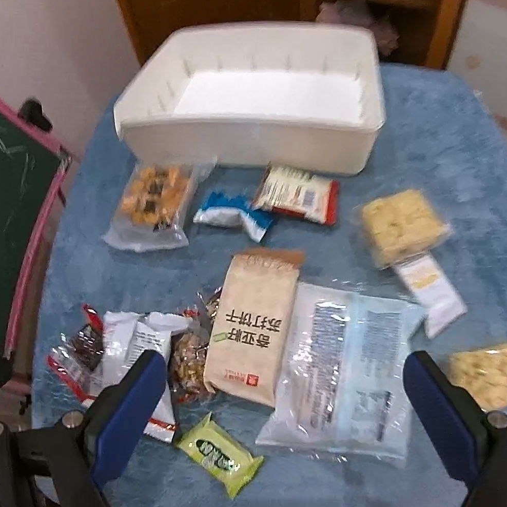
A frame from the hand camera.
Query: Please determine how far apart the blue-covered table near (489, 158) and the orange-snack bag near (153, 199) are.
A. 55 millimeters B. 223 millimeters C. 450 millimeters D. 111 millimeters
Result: C. 450 millimeters
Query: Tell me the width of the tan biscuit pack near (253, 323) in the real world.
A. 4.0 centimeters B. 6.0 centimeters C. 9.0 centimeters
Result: B. 6.0 centimeters
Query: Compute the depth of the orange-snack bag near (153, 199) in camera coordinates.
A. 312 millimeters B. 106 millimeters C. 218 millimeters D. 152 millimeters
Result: A. 312 millimeters
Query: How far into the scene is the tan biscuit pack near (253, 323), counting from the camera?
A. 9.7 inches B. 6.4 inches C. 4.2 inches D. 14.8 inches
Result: A. 9.7 inches
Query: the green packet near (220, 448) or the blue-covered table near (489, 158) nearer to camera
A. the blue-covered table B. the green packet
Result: B. the green packet
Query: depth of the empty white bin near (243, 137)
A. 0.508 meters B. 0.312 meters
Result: B. 0.312 meters
